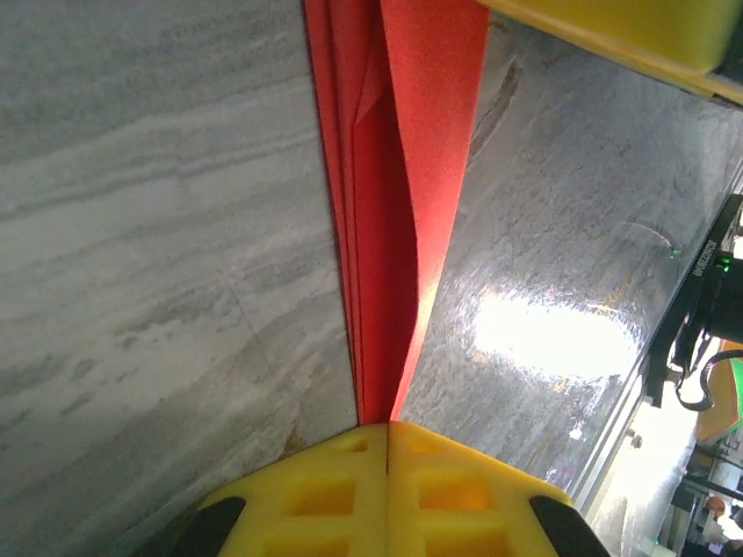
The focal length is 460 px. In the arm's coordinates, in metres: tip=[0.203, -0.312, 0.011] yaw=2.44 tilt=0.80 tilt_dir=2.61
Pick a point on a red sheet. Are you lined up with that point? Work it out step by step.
Red sheet: pixel (396, 63)
Spot straight below the gripper: (376, 445)
Error right in the image ≈ 0.000 m
Error up in the image ≈ 0.072 m
Image right, in the arm's axes = (cos(yaw), sin(yaw)) = (cos(2.44), sin(2.44)) = (-0.764, 0.645)
Image up, in the arm's axes = (-sin(yaw), cos(yaw)) = (-0.645, -0.764)
Move = error right · image right + error up · image up = 0.000 · (-0.764, 0.645) + 0.072 · (-0.645, -0.764) = (-0.046, -0.055) m
Goal = tip + move = (0.203, -0.312) + (-0.046, -0.055) = (0.157, -0.367) m
Distance to move = √((-0.046)² + (-0.055)²) = 0.072 m
Lined up (within 0.02 m)? 0.072 ≥ 0.02, so no
